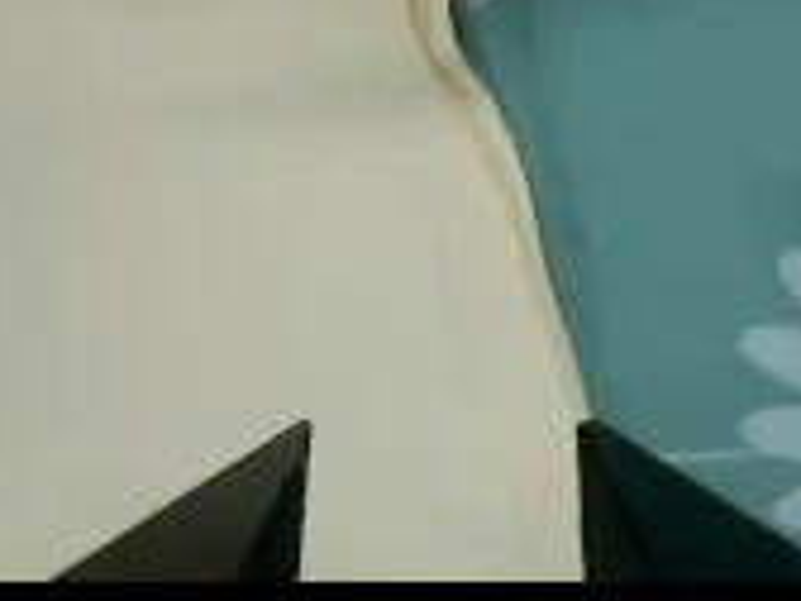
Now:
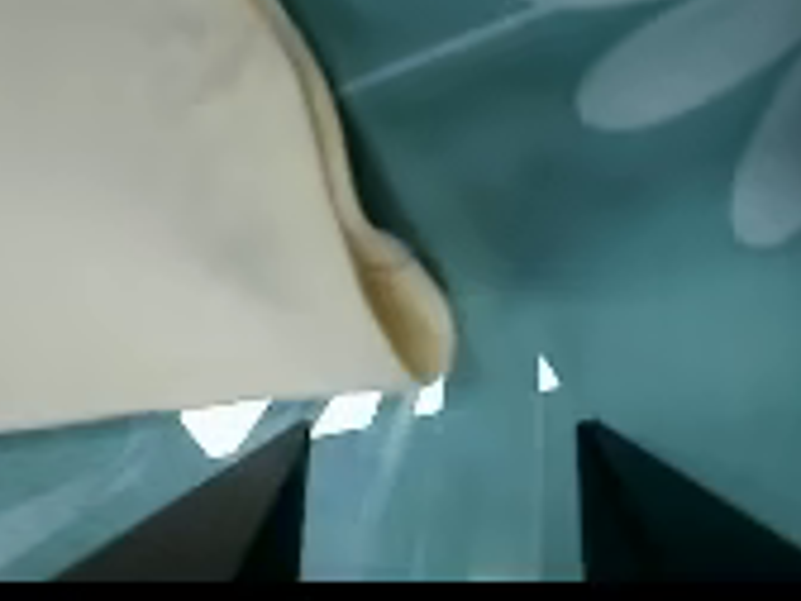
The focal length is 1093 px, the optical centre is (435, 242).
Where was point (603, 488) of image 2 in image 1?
on the gripper
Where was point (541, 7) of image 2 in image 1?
[749, 446]
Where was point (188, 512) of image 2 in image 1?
on the gripper
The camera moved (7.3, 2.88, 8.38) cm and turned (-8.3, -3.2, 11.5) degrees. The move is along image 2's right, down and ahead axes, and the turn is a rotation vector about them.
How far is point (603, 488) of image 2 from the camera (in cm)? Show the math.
Same point in image 1: it moves with the camera, so can't triangulate
Estimated depth ≈ 17.6 cm
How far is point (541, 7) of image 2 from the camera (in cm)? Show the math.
Same point in image 1: (749, 446)
Lens distortion: small
Without the rotation = (749, 446) rotated by (8.3, 3.2, -11.5) degrees = (831, 216)
Parallax in x = 831 − 541 = 290 px
Pixels from centre = 831 − 435 = 396 px
Depth = (focal length × move right − pixels from centre × move ahead) ÷ parallax = (1093 × 7.3 − 396 × 8.38) ÷ 290 = (7978.9 − 3318.48) ÷ 290 = 4660.42 ÷ 290 = 16.1 cm
